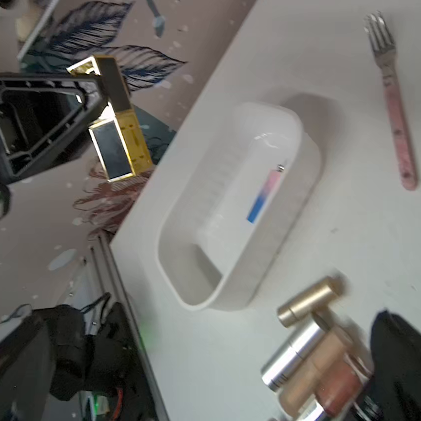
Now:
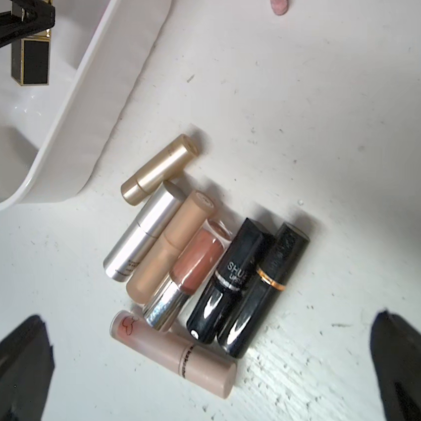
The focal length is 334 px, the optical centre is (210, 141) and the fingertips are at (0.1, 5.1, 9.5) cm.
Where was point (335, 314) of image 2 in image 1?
out of view
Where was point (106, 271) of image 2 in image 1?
[263, 378]
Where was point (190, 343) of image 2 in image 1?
out of view
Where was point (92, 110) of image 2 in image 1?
[259, 246]
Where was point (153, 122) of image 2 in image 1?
[303, 260]
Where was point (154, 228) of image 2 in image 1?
[302, 350]
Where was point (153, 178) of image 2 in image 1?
[303, 307]
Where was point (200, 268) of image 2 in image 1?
[341, 396]
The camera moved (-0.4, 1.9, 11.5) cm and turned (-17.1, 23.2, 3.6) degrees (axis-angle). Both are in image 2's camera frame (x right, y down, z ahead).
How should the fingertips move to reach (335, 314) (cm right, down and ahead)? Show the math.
Match in image 1: out of view, so can't triangulate
Depth by eye: about 19.1 cm
Right of the camera: about 7.2 cm
Down from the camera: about 9.2 cm
Offset = (right, down, depth) - fingertips = (7.2, 9.2, 19.1) - (0.1, 5.1, 9.5) = (7.1, 4.1, 9.6) cm
If I closed now, would that point be between the fingertips? no
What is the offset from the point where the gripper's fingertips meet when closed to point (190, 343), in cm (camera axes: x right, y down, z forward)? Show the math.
Match in image 1: out of view, so can't triangulate
Depth by eye: about 21.4 cm
Right of the camera: about -1.3 cm
Down from the camera: about 12.1 cm
Offset = (right, down, depth) - fingertips = (-1.3, 12.1, 21.4) - (0.1, 5.1, 9.5) = (-1.4, 7.0, 11.9) cm
If I closed now, would that point be between the fingertips? no
